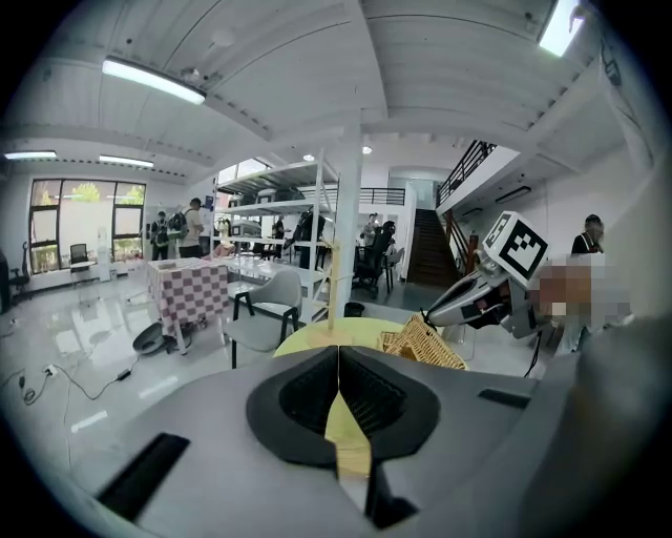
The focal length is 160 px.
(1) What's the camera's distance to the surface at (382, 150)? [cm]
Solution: The surface at (382, 150) sits about 612 centimetres away.
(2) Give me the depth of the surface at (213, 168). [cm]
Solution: It's about 274 centimetres away.
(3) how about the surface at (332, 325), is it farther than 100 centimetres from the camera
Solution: no
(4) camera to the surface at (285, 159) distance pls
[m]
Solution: That's 6.23 metres.
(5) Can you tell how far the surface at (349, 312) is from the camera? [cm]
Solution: It's roughly 193 centimetres from the lens.
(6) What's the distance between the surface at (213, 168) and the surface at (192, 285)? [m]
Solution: Roughly 3.35 metres.
